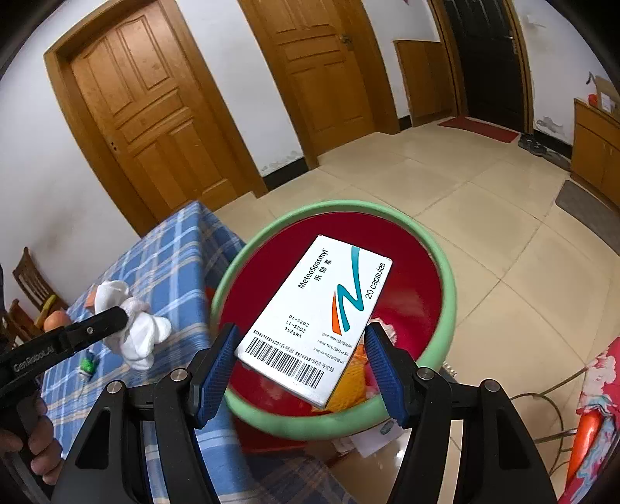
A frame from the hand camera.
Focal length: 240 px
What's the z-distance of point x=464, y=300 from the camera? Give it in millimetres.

~659 millimetres

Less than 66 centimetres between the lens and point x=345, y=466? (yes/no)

yes

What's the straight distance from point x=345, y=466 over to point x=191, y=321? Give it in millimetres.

~502 millimetres

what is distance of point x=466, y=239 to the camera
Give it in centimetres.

~82.2 centimetres

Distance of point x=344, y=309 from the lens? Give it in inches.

~4.4 inches

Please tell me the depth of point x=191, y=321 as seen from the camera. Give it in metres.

~0.204 metres

